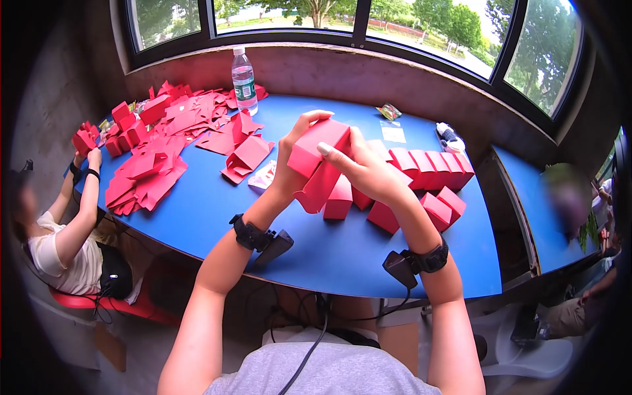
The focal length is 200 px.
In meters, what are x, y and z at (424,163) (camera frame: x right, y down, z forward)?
(0.236, -0.054, 0.411)

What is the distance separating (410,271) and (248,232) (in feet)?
0.802

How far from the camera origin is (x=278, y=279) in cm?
32.5

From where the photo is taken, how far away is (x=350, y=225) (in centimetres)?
40.0

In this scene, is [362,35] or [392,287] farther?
[362,35]

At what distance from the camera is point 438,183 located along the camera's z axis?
0.401 metres

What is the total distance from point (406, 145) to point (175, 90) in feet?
2.912

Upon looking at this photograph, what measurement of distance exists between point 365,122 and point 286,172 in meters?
0.407

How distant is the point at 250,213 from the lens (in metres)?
0.285

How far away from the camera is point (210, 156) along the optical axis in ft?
1.589

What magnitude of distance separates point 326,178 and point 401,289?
254mm

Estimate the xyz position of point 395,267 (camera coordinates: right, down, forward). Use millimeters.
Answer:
(107, 112, 255)

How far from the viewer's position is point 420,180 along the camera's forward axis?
39.9cm

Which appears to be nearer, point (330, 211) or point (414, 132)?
point (330, 211)

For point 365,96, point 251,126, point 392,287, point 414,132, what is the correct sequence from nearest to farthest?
point 392,287 → point 251,126 → point 414,132 → point 365,96

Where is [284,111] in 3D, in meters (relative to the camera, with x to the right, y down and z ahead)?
(-0.110, -0.247, 0.618)

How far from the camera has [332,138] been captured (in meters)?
0.260

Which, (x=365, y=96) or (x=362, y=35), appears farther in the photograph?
(x=365, y=96)

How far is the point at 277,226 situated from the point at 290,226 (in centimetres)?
2.7

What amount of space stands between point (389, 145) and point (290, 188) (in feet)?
1.214

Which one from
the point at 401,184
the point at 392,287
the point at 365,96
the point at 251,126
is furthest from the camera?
the point at 365,96

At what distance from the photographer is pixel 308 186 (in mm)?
242

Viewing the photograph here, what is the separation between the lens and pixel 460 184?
0.412 meters
